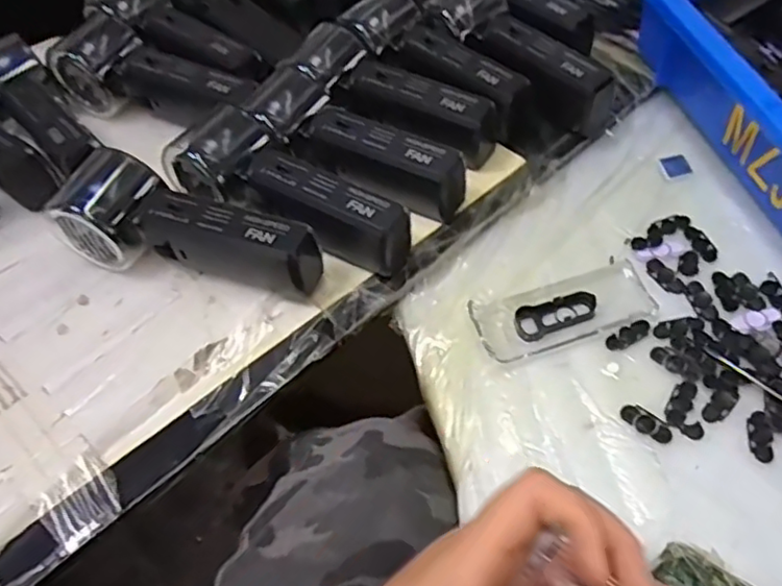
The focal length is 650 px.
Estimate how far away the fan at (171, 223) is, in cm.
39.3
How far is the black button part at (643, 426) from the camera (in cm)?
35.4
